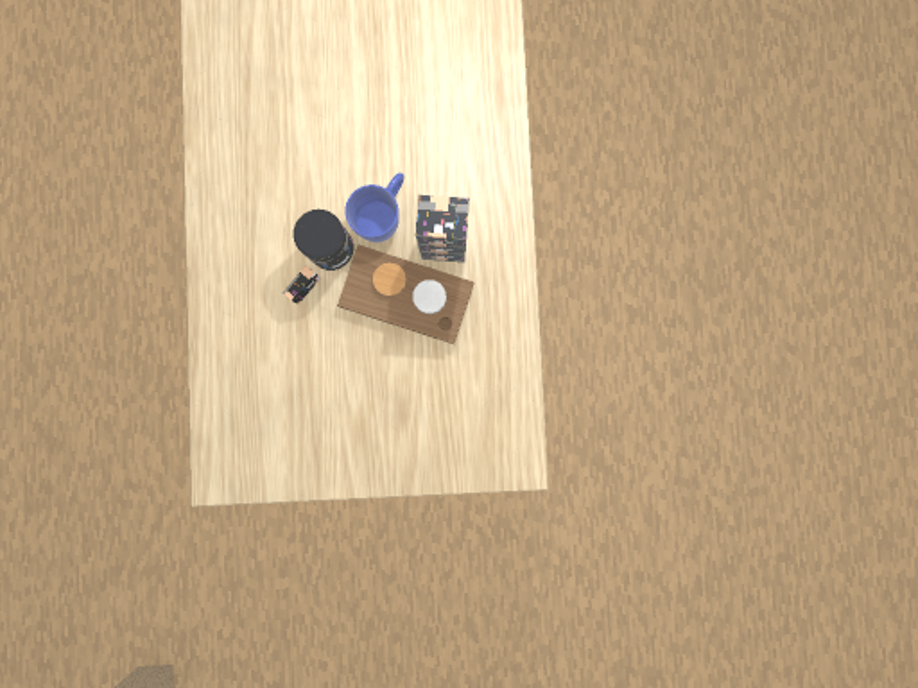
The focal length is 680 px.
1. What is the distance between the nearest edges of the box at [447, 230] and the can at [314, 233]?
4.4 inches
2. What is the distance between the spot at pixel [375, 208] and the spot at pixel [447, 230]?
8.8 inches
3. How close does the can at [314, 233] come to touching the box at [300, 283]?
0.4 inches
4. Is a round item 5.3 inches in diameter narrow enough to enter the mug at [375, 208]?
Nope
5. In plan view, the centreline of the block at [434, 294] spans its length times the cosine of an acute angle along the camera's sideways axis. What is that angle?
18°
